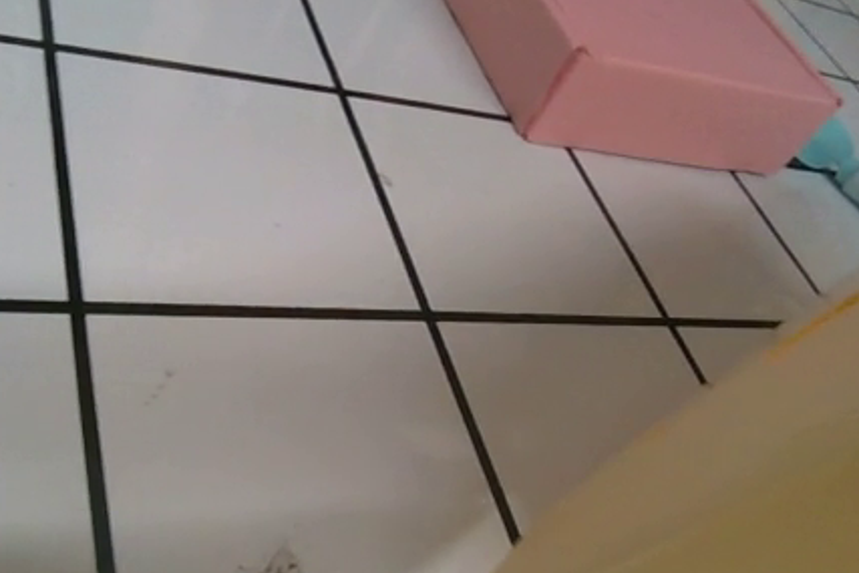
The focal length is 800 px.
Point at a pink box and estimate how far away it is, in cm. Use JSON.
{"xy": [616, 47], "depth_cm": 29.4}
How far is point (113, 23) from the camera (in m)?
0.259
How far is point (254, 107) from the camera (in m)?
0.260
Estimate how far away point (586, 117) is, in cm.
30.8
